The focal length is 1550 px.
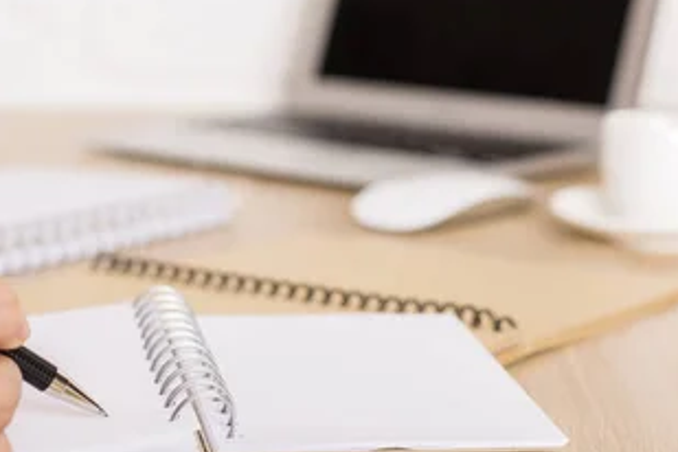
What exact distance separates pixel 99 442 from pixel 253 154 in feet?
2.17

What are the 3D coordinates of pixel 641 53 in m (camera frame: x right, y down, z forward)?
(0.24, -0.14, 1.27)

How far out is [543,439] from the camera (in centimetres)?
62

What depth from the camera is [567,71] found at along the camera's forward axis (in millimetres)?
1312

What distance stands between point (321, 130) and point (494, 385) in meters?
0.71

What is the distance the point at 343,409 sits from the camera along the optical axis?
0.65 metres

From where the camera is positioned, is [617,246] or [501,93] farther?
[501,93]

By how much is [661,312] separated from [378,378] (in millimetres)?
232

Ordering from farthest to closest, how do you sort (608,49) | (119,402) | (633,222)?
1. (608,49)
2. (633,222)
3. (119,402)

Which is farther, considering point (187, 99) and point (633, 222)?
point (187, 99)

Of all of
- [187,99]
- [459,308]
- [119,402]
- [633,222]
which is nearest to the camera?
[119,402]

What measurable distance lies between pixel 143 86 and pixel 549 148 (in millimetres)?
475

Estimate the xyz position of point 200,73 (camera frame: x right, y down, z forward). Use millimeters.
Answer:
(-141, -156, 1568)

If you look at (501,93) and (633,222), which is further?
(501,93)

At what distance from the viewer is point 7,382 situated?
565mm

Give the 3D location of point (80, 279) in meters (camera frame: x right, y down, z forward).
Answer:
(-0.15, 0.03, 0.88)

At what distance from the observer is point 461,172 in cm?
111

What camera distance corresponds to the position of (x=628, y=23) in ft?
4.18

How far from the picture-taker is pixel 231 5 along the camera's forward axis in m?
1.55

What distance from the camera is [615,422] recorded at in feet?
2.23

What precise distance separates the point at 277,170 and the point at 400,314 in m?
0.43

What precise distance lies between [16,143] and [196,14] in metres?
0.27

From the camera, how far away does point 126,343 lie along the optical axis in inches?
28.3
